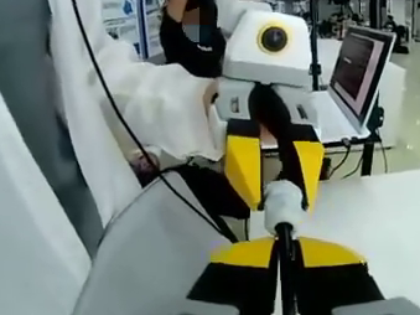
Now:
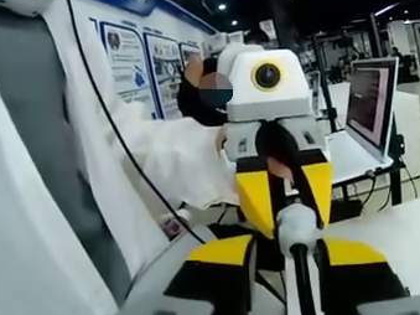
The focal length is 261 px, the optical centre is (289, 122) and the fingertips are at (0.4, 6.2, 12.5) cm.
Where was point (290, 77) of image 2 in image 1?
[296, 46]
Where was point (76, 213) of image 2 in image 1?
[52, 165]
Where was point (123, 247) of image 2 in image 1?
[96, 195]
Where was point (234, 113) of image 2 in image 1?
[230, 69]
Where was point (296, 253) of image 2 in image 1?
[281, 231]
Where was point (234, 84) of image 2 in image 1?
[235, 38]
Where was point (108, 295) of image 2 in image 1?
[83, 251]
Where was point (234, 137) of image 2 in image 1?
[226, 93]
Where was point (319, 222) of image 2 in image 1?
[304, 203]
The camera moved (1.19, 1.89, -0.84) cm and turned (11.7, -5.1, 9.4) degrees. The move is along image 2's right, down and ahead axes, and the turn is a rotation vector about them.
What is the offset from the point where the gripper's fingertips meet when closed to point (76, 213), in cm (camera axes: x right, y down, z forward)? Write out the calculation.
In image 1: (52, 165)
Lens distortion: too large to triangulate
Depth by eye ≈ 17.3 cm
Right of the camera ≈ -20.2 cm
Down from the camera ≈ 8.6 cm
Offset = (right, down, depth) − fingertips = (-20.2, 8.6, 17.3) − (0.4, 6.2, 12.5) = (-20.6, 2.4, 4.8) cm
Between the fingers? no
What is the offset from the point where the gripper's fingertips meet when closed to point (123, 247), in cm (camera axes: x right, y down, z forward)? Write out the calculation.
In image 1: (96, 195)
Lens distortion: too large to triangulate
Depth by eye ≈ 22.5 cm
Right of the camera ≈ -18.7 cm
Down from the camera ≈ 14.1 cm
Offset = (right, down, depth) − fingertips = (-18.7, 14.1, 22.5) − (0.4, 6.2, 12.5) = (-19.1, 7.9, 10.0) cm
Between the fingers? no
